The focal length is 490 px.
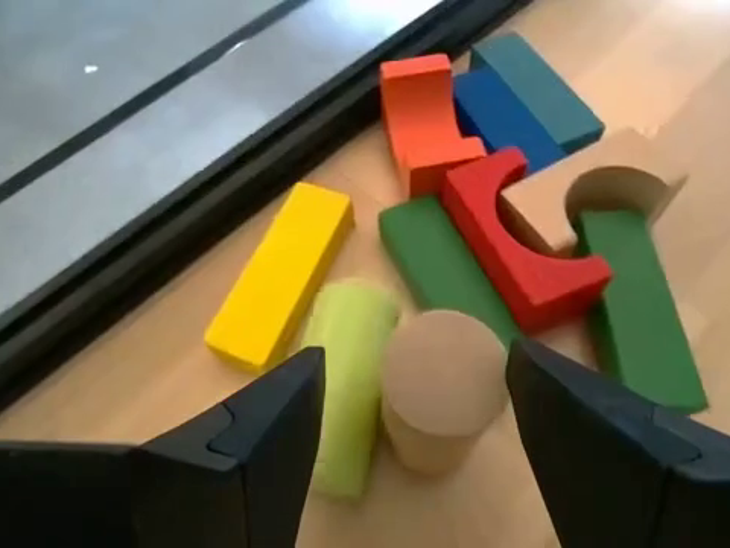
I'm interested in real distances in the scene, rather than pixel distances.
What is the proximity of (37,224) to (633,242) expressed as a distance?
152.6 cm

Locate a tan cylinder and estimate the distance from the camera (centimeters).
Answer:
[438,387], 11.2 centimeters

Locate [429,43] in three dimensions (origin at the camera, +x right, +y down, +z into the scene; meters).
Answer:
(0.031, -0.110, 0.236)

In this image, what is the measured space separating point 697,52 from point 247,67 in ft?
5.155

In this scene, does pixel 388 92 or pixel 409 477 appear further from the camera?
pixel 388 92

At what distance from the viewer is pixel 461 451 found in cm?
12.8

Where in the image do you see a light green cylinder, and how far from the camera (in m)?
(350, 379), 0.149 m

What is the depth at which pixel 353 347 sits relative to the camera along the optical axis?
0.153 meters

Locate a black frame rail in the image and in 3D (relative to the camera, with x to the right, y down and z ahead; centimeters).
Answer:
(137, 289), at (-9.1, 0.6, 19.4)

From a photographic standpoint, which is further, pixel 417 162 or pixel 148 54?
pixel 148 54

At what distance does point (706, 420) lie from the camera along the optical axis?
16.2 cm

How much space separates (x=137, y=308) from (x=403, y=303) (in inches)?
4.20

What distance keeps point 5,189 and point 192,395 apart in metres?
1.651

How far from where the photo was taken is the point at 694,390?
0.504ft

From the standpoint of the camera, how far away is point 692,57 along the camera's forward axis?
9.71 inches

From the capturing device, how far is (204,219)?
198mm

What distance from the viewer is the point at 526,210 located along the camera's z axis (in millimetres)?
170

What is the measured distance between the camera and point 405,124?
21.6 cm

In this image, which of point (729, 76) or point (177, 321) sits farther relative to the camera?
point (729, 76)

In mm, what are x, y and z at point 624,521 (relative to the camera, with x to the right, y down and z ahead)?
(35, 33, 66)
